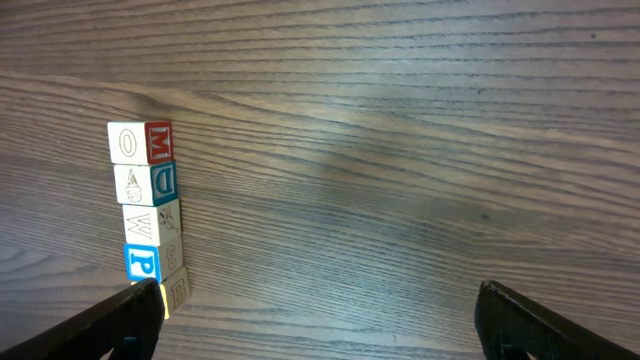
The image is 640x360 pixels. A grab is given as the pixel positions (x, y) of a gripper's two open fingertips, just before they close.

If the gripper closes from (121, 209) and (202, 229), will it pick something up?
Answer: Yes

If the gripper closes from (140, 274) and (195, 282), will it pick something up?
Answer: No

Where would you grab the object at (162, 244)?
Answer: [[120, 228], [204, 232]]

